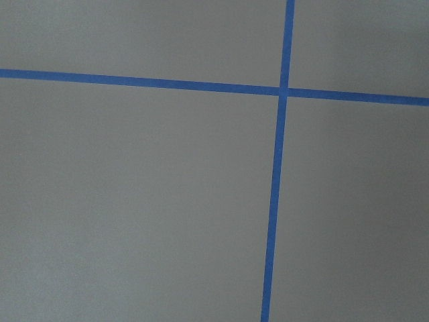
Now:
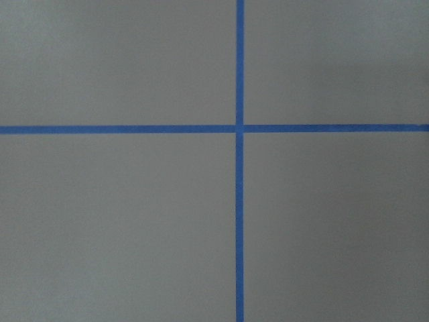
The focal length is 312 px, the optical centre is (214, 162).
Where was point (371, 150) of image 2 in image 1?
[422, 126]
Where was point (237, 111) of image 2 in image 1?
[283, 72]
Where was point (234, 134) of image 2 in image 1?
[277, 97]
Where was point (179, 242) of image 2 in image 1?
[210, 204]
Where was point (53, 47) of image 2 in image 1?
out of view
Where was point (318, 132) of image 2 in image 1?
[368, 102]
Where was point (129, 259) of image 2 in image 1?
[158, 216]
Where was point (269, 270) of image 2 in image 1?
[299, 241]
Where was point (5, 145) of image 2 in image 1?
[41, 91]
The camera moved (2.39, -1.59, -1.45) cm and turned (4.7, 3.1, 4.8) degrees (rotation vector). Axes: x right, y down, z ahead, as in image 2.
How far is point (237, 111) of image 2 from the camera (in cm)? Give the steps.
Match in image 1: (283, 72)
Lens distortion: small
With the camera's turn undone = (283, 72) rotated by (-4.7, -3.1, -4.8) degrees = (258, 95)
Disparity in x = 258 - 237 = 21 px
Pixels from centre = 258 - 214 = 44 px
Depth = (focal length * move right - pixels from centre * move ahead) / disparity = (312 * 2.39 - 44 * (-1.45)) / 21 = (745.68 - (-63.8)) / 21 = 809.48 / 21 = 38.5 cm
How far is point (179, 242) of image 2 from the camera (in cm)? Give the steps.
Match in image 1: (210, 204)
Lens distortion: small
With the camera's turn undone = (210, 204) rotated by (-4.7, -3.1, -4.8) degrees = (198, 231)
Disparity in x = 198 - 179 = 19 px
Pixels from centre = 198 - 214 = -16 px
Depth = (focal length * move right - pixels from centre * move ahead) / disparity = (312 * 2.39 - (-16) * (-1.45)) / 19 = (745.68 - 23.2) / 19 = 722.48 / 19 = 38.0 cm
